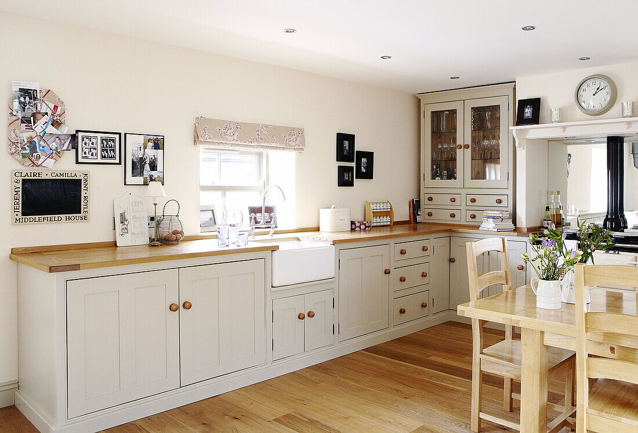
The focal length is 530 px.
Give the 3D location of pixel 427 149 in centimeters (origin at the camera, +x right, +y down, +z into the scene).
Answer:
(113, -70, 559)

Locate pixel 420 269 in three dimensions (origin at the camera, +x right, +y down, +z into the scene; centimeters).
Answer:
(91, 48, 479)

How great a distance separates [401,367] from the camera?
385cm

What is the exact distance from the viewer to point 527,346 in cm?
237

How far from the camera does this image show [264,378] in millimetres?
3561

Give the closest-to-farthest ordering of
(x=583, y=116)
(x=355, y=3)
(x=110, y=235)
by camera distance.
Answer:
(x=355, y=3) → (x=110, y=235) → (x=583, y=116)

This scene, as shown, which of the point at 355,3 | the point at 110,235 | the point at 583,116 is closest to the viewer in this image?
the point at 355,3

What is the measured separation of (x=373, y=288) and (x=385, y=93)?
2.07 metres

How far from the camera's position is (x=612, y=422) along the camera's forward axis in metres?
2.02

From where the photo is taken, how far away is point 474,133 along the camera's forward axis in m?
5.20

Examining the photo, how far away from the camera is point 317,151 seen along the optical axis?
4680mm

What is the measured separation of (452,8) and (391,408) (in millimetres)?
2312

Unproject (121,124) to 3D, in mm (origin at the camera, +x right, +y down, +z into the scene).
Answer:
(-1282, -599, 3469)

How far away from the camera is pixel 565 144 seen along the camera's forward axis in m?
4.82

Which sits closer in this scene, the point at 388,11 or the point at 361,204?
the point at 388,11

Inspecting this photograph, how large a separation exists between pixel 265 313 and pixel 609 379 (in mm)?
2046

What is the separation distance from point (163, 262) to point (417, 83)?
309 cm

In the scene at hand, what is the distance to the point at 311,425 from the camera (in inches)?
114

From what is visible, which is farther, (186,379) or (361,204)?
(361,204)

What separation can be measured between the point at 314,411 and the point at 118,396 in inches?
42.8

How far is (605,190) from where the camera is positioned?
14.8 feet

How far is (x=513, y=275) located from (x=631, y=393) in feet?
8.39

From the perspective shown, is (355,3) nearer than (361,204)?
Yes
